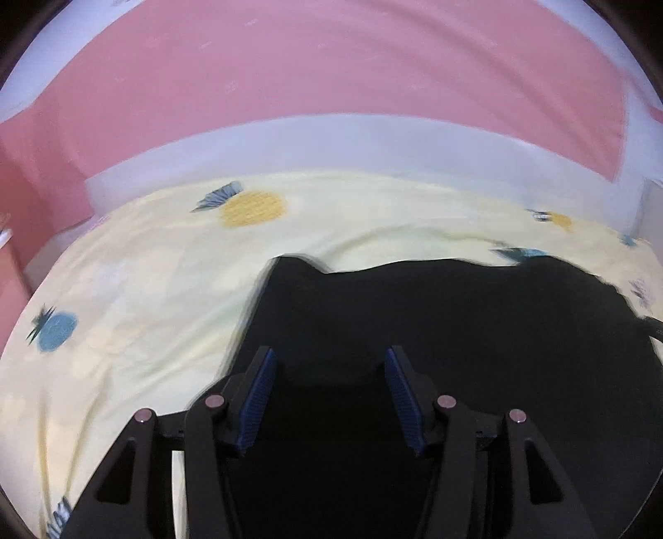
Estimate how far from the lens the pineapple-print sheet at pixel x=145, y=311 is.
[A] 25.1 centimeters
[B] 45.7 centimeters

A

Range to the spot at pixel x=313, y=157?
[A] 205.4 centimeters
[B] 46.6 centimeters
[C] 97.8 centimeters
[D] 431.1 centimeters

B

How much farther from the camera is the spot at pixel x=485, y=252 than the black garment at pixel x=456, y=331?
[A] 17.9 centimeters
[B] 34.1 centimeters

A

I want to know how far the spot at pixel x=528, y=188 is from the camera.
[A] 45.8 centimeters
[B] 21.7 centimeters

A

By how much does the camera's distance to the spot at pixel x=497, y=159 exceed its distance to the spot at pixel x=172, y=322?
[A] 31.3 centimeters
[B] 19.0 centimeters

B

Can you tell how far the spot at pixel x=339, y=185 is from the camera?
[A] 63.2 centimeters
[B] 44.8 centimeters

B

